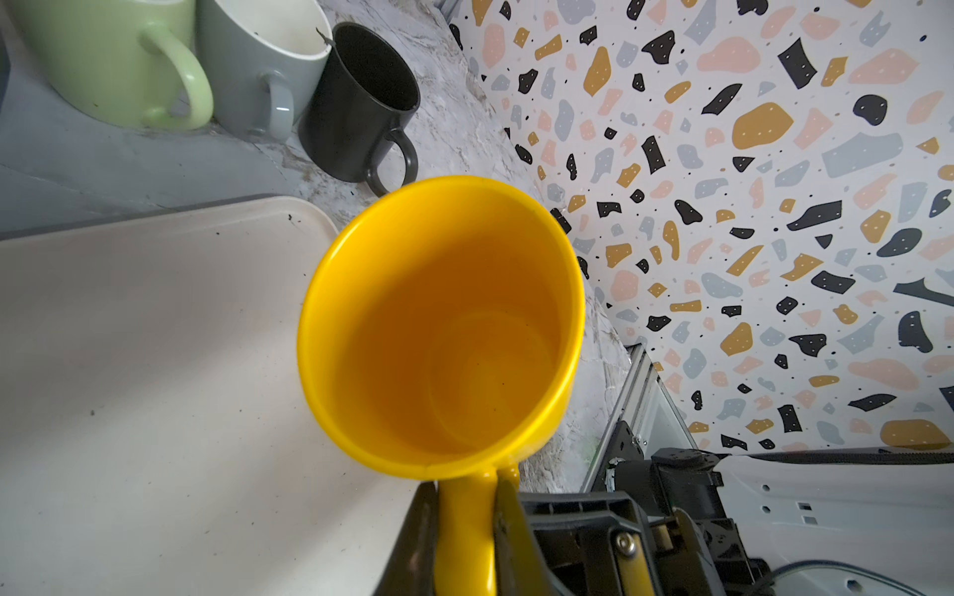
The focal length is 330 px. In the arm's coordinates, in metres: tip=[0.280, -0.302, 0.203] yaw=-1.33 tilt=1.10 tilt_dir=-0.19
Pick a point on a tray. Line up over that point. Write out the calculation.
Tray: pixel (154, 335)
Going straight down, the gripper lands at: (286, 505)
Error right in the image ≈ -0.097 m
Error up in the image ≈ 0.090 m
Image right, in the arm's axes = (cos(yaw), sin(yaw)) = (cos(-1.33), sin(-1.33)) = (0.238, -0.971)
Image up, in the arm's axes = (-sin(yaw), cos(yaw)) = (0.971, 0.238)
Move = error right × image right + error up × image up = -0.097 × (0.238, -0.971) + 0.090 × (0.971, 0.238) = (0.064, 0.116) m
Goal = tip + move = (0.280, -0.302) + (0.064, 0.116) = (0.344, -0.186) m
Length of the move = √(0.064² + 0.116²) = 0.132 m
Lined up already (within 0.02 m)? 0.132 ≥ 0.02, so no
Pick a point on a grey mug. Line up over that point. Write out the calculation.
Grey mug: pixel (259, 67)
Going straight down, the gripper lands at: (286, 505)
Error right in the image ≈ -0.094 m
Error up in the image ≈ 0.242 m
Image right, in the arm's axes = (cos(yaw), sin(yaw)) = (cos(-1.33), sin(-1.33)) = (0.238, -0.971)
Image up, in the arm's axes = (-sin(yaw), cos(yaw)) = (0.971, 0.238)
Move = error right × image right + error up × image up = -0.094 × (0.238, -0.971) + 0.242 × (0.971, 0.238) = (0.213, 0.149) m
Goal = tip + move = (0.280, -0.302) + (0.213, 0.149) = (0.493, -0.153) m
Length of the move = √(0.213² + 0.149²) = 0.260 m
Lined up already (within 0.02 m)? 0.260 ≥ 0.02, so no
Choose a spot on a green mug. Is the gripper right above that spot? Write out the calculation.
Green mug: pixel (103, 62)
Going straight down, the gripper lands at: (286, 505)
Error right in the image ≈ -0.158 m
Error up in the image ≈ 0.208 m
Image right, in the arm's axes = (cos(yaw), sin(yaw)) = (cos(-1.33), sin(-1.33)) = (0.238, -0.971)
Image up, in the arm's axes = (-sin(yaw), cos(yaw)) = (0.971, 0.238)
Move = error right × image right + error up × image up = -0.158 × (0.238, -0.971) + 0.208 × (0.971, 0.238) = (0.164, 0.203) m
Goal = tip + move = (0.280, -0.302) + (0.164, 0.203) = (0.444, -0.099) m
Length of the move = √(0.164² + 0.203²) = 0.261 m
Lined up (within 0.02 m)? 0.261 ≥ 0.02, so no
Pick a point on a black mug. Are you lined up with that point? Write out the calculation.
Black mug: pixel (360, 103)
Going straight down, the gripper lands at: (286, 505)
Error right in the image ≈ -0.028 m (as if seen from straight overhead; perspective puts the point's pixel right of the landing spot)
Error up in the image ≈ 0.271 m
Image right, in the arm's axes = (cos(yaw), sin(yaw)) = (cos(-1.33), sin(-1.33)) = (0.238, -0.971)
Image up, in the arm's axes = (-sin(yaw), cos(yaw)) = (0.971, 0.238)
Move = error right × image right + error up × image up = -0.028 × (0.238, -0.971) + 0.271 × (0.971, 0.238) = (0.256, 0.092) m
Goal = tip + move = (0.280, -0.302) + (0.256, 0.092) = (0.536, -0.210) m
Length of the move = √(0.256² + 0.092²) = 0.272 m
Lined up (within 0.02 m)? 0.272 ≥ 0.02, so no
